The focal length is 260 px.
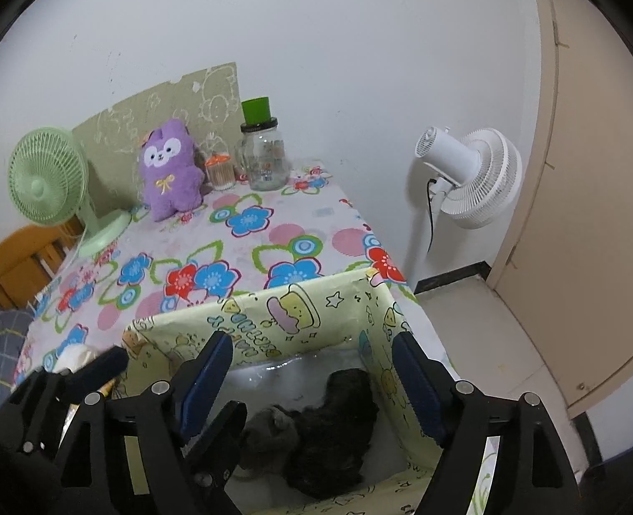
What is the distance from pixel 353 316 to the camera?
20.2 cm

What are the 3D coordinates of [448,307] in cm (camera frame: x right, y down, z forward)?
(64.8, 24.1, 112.9)

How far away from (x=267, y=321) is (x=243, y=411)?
0.081 meters

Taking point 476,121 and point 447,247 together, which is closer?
point 476,121

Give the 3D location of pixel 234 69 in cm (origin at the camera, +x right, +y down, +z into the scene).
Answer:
(-18.0, -42.6, 44.2)

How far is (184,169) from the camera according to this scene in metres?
0.459

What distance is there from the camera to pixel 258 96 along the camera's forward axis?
0.500 m

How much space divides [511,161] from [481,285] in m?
0.959

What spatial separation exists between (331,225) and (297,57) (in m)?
0.418

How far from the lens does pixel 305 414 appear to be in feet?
0.517

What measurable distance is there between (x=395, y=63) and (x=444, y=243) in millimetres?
735

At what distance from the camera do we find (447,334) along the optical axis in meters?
1.028

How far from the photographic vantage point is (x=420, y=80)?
0.537 meters

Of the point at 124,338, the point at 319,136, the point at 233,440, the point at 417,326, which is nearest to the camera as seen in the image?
the point at 233,440

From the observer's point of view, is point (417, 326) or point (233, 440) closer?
point (233, 440)

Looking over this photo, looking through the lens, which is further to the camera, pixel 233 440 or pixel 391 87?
pixel 391 87

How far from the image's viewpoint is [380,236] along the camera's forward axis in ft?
2.823

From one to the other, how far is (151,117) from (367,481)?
726 millimetres

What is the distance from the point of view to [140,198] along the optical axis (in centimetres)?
56.2

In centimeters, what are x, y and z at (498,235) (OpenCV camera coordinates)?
(89.4, -11.7, 103.4)

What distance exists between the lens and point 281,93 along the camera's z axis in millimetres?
509

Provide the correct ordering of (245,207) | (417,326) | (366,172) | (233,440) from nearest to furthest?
(233,440), (417,326), (245,207), (366,172)

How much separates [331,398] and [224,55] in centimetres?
64.3
